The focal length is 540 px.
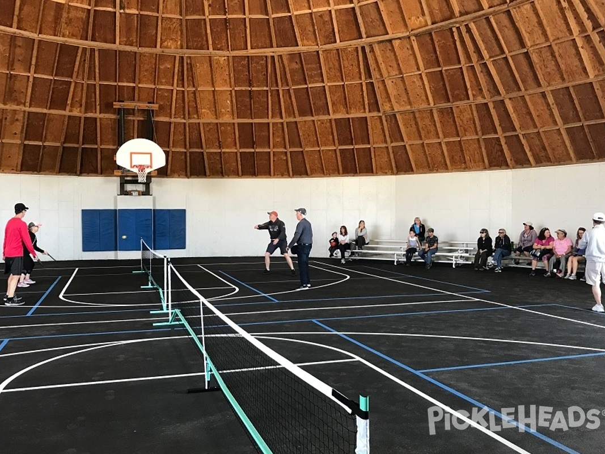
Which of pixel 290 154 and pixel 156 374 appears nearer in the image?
pixel 156 374

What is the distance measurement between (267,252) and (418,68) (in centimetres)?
912

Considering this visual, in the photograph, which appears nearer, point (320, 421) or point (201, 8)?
point (320, 421)

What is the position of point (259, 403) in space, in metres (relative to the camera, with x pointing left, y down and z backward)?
(0.47, 1.96, -6.01)

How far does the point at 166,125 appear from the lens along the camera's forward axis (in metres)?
23.9

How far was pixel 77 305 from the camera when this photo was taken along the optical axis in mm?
12316

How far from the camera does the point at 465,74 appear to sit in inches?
782

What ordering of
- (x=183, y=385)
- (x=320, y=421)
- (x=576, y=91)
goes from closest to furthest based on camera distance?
(x=320, y=421), (x=183, y=385), (x=576, y=91)

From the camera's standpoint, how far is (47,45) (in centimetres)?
2027

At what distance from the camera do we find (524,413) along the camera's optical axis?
5.83 m

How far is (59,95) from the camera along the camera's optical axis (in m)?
21.7

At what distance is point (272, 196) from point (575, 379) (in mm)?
19607

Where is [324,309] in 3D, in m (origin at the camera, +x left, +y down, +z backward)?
(-0.47, 1.81, -11.91)

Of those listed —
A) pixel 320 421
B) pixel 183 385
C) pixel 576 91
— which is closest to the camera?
pixel 320 421

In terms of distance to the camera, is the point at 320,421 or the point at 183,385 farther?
the point at 183,385

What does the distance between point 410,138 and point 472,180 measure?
3.09 meters

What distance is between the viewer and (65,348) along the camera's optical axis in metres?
8.46

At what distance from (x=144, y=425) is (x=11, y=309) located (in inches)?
312

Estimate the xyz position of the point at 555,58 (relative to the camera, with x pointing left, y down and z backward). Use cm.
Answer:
(-810, -539, -1750)

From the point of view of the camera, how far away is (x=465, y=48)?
19.4 metres

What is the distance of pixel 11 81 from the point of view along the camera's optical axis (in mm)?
20455

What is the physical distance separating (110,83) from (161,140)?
10.8 feet

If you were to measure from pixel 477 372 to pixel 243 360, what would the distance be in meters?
3.20
